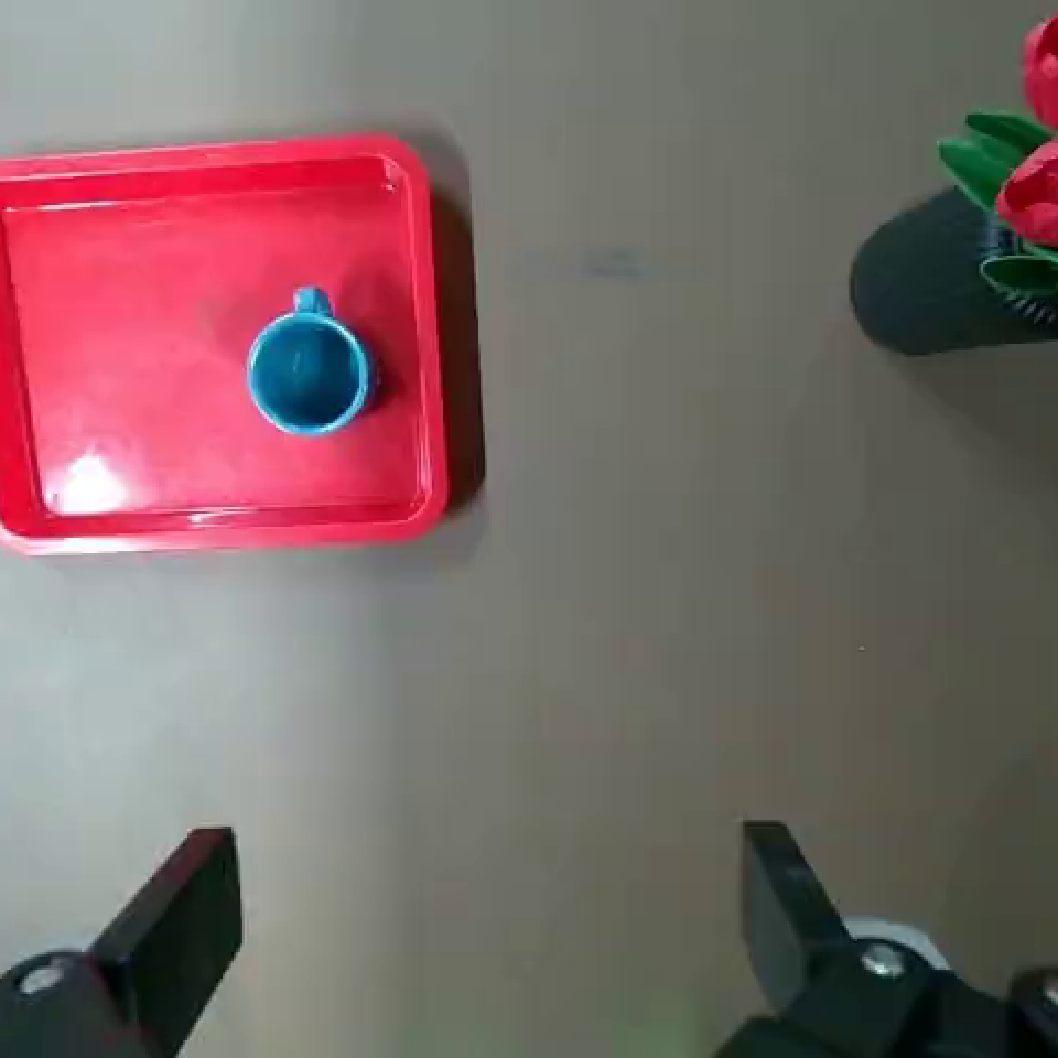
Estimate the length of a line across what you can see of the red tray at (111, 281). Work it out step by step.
Real span ≈ 26.1 cm
Edge pixels: (179, 149), (203, 545)
Span in pixels = √((203 − 179)² + (545 − 149)²) = 397 px
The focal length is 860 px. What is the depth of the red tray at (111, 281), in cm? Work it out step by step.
Distance = focal length × real span ÷ span in pixels = 860 × 26.1 ÷ 397 = 56.5 cm
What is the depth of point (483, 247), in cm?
58.0
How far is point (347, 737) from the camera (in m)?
0.642
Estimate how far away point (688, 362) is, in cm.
58.8
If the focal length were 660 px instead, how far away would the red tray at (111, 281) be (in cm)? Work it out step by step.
Distance = focal length × real span ÷ span in pixels = 660 × 26.1 ÷ 397 = 43.4 cm
